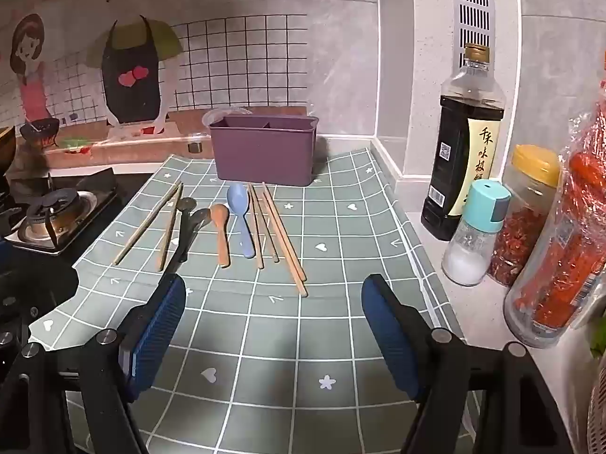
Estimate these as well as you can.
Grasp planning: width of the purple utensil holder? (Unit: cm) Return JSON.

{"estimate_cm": 18.1}

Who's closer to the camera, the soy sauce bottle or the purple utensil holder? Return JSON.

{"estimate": "soy sauce bottle"}

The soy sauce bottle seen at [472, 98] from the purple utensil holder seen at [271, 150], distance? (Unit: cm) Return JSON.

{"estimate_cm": 32.5}

